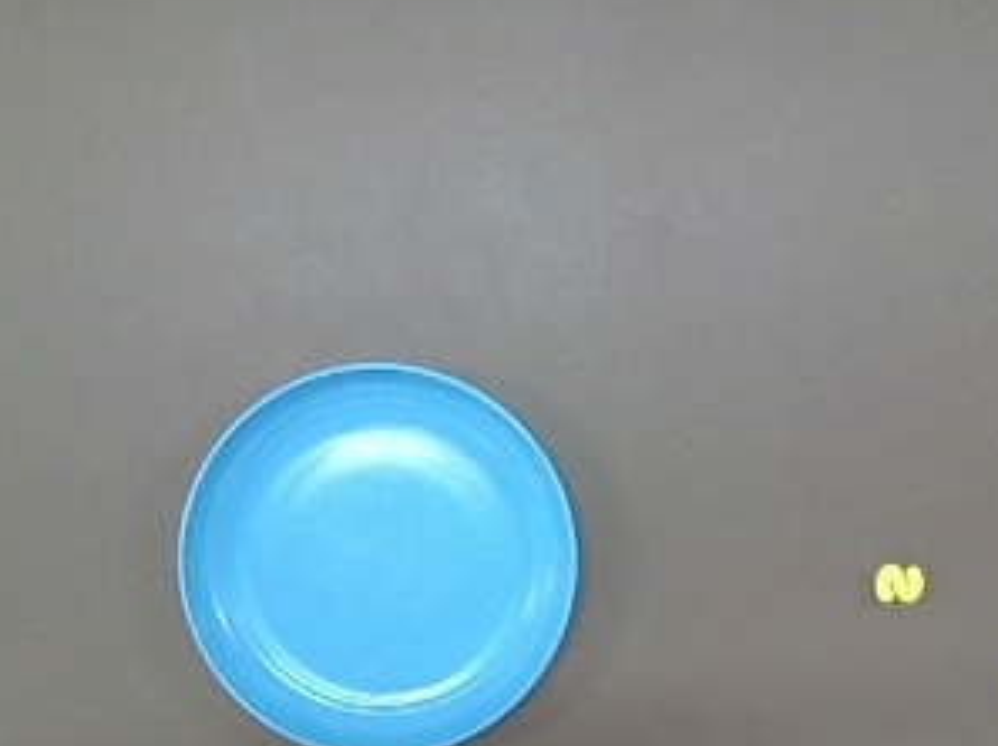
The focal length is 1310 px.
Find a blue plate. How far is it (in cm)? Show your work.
Pixel: (374, 562)
Edges: (179, 561), (579, 561)
Size in the image = 579 - 179 = 400 px
Physical size ≈ 19.9 cm
Distance from the camera = focal length × physical size / size in the image = 1310 × 19.9 / 400 = 65.2 cm
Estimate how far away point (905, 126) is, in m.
0.669
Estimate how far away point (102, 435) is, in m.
0.664
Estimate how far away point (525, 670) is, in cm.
65.7
